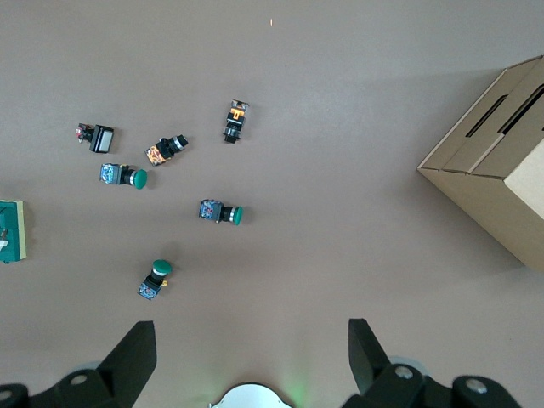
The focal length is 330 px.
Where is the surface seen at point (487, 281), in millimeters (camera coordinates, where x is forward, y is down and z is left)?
(673, 158, -441)

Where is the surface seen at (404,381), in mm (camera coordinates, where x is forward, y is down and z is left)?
(100, 54, -40)

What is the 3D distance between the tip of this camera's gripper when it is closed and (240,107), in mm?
489

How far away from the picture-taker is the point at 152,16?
1.953ft

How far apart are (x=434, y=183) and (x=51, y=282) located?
0.80m

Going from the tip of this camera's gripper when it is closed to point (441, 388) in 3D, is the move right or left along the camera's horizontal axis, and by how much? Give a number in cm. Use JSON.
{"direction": "right", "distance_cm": 6.4}

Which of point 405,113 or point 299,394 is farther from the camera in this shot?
point 299,394

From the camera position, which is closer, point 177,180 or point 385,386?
point 385,386

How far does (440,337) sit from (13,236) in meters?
0.89

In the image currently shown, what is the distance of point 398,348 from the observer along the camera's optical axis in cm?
69.9

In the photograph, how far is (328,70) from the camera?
608mm

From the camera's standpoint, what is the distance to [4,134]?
2.071 feet

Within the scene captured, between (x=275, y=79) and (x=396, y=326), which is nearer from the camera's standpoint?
(x=275, y=79)

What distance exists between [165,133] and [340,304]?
1.617 feet

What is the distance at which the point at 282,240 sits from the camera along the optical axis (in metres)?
0.66

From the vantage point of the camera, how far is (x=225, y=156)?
0.64m

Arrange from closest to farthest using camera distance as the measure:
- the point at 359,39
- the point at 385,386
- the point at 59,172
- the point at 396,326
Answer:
the point at 385,386, the point at 359,39, the point at 59,172, the point at 396,326

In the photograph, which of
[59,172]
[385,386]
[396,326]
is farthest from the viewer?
[396,326]

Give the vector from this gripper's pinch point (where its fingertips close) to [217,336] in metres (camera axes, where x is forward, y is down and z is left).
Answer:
(0.536, 0.220, 0.111)

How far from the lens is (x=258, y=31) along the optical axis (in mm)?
598

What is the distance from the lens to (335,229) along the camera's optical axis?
0.66 meters

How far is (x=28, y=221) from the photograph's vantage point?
2.166ft

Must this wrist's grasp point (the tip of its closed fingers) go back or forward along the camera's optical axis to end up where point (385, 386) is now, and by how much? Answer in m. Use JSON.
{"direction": "back", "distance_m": 0.066}

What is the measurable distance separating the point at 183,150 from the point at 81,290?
1.210ft

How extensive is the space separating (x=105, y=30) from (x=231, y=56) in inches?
9.30

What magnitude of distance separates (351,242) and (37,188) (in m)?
0.64

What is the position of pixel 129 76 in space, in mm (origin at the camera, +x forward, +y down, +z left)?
(613, -241, 271)
